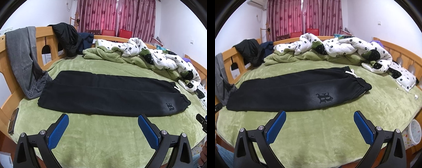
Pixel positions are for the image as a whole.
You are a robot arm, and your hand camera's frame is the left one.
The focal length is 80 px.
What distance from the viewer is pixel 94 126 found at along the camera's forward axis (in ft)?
0.864

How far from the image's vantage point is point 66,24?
66.9 cm

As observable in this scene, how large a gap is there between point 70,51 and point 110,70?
0.487 meters

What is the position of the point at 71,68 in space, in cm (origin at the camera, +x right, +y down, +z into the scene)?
(-26.2, -13.2, 65.0)

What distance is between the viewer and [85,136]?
22.7 centimetres

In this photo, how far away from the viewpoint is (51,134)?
0.192 feet

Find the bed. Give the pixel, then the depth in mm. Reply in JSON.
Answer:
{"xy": [104, 138], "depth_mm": 227}

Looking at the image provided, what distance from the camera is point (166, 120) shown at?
292mm

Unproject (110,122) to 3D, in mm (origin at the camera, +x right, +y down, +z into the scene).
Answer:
(27, 140, 285)

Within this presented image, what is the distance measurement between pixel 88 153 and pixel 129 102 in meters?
0.271

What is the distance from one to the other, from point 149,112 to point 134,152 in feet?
0.650

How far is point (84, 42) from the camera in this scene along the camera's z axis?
96.8cm

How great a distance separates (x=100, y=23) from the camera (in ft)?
6.298

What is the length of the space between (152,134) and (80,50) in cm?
105.0

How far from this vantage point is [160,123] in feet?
0.917

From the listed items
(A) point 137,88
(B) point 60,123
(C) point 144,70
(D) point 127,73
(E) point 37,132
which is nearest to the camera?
(B) point 60,123

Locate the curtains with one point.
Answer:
[115,14]

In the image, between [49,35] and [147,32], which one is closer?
[49,35]

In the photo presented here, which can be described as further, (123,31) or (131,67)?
(123,31)
